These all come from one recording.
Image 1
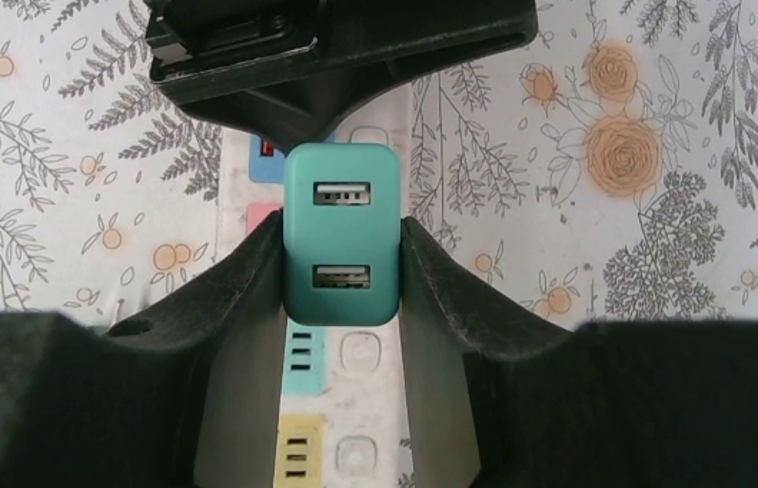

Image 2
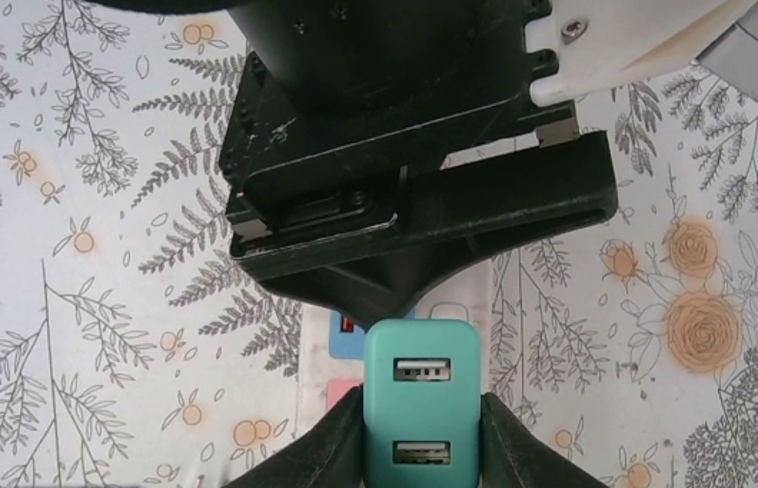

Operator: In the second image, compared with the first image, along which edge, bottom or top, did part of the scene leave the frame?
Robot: Bottom.
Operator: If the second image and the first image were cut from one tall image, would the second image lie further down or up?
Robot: Up.
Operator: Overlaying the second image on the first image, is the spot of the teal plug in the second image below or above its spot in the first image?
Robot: Below.
